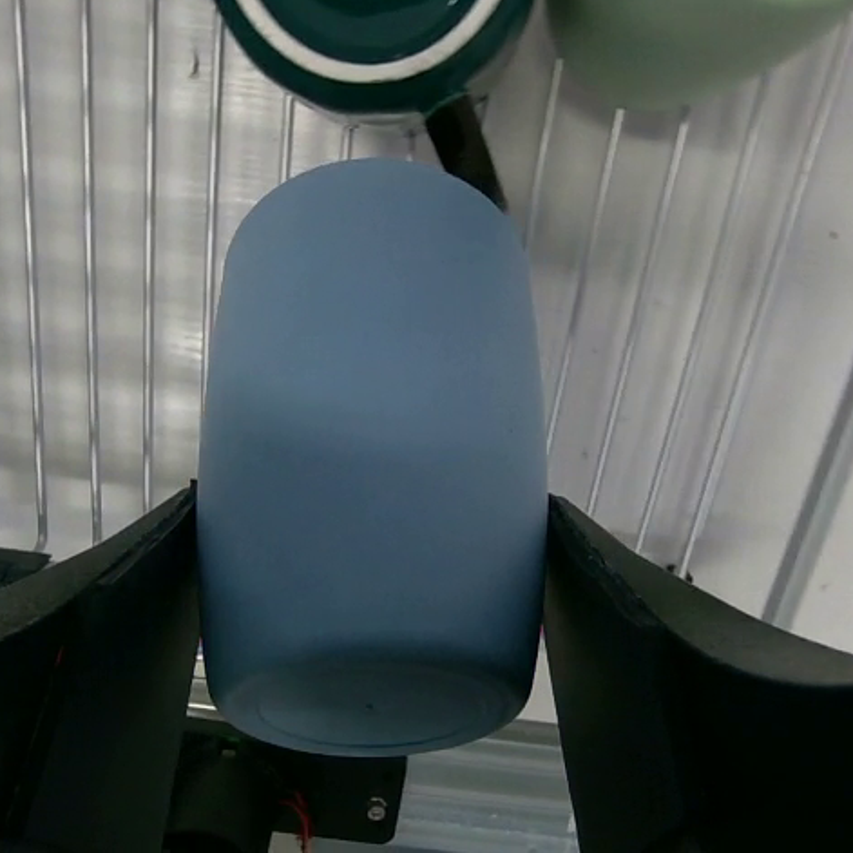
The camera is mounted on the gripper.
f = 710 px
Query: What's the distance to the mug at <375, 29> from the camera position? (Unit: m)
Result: Around 0.164m.
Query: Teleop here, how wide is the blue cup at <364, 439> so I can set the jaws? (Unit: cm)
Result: Maybe 6.3cm.
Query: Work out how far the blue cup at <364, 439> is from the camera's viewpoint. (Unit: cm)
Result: It's 11.4cm away.
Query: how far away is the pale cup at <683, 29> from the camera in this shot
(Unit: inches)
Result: The depth is 6.4in.
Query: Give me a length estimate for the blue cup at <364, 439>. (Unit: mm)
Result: Looks like 115mm.
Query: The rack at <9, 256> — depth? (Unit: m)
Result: The depth is 0.314m.
